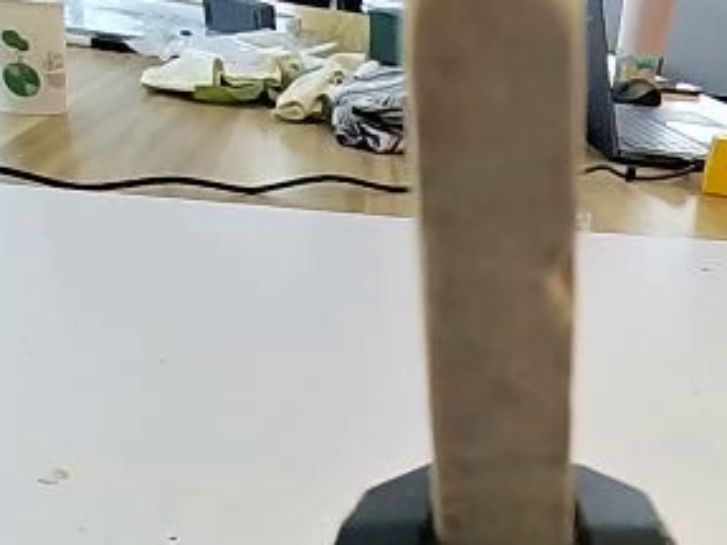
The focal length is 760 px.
[request] which one is more distant the spot at pixel (193, 475) or the spot at pixel (77, 145)
[reply] The spot at pixel (77, 145).
[request] Where along the depth axis is the spot at pixel (495, 313), counting from the camera?
[reply] 6.3 cm.
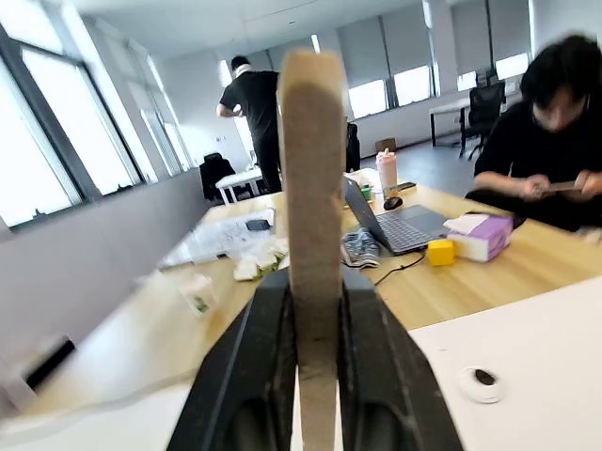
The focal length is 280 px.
[request] which one is more distant the spot at pixel (548, 105) or the spot at pixel (530, 225)
[reply] The spot at pixel (548, 105).
[request] Where along the depth axis is the spot at pixel (248, 279), counting from the camera?
[reply] 90.9 cm.
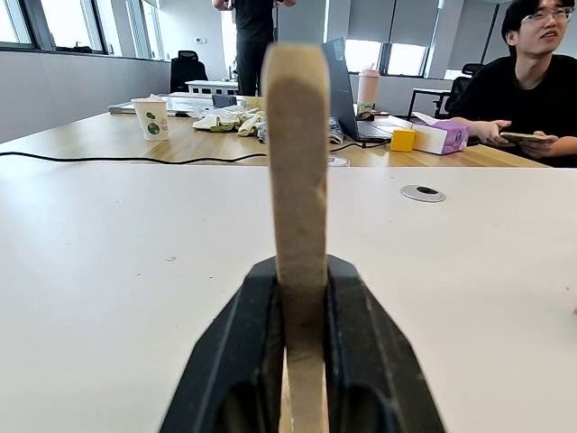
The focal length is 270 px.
[request] which one is more distant the spot at pixel (407, 132) or the spot at pixel (315, 397)
[reply] The spot at pixel (407, 132).
[request] Where along the depth axis is the spot at pixel (138, 271), counting from the camera?
[reply] 21.1 cm.
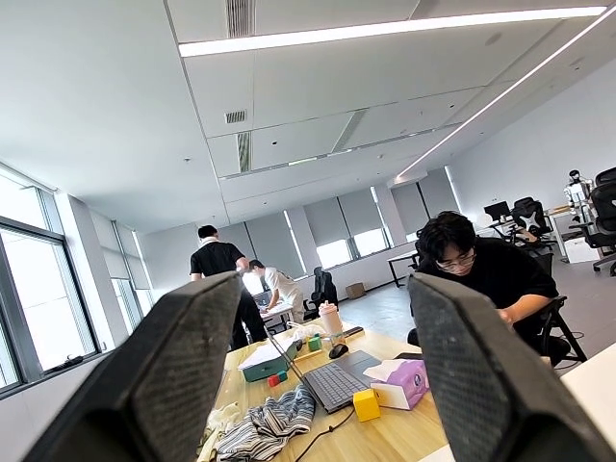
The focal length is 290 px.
[request] which one is more distant the spot at pixel (471, 415) or the spot at pixel (464, 278)
[reply] The spot at pixel (464, 278).
[request] Where along the depth axis is the spot at pixel (203, 347), counting from the camera?
[reply] 7.2 cm.
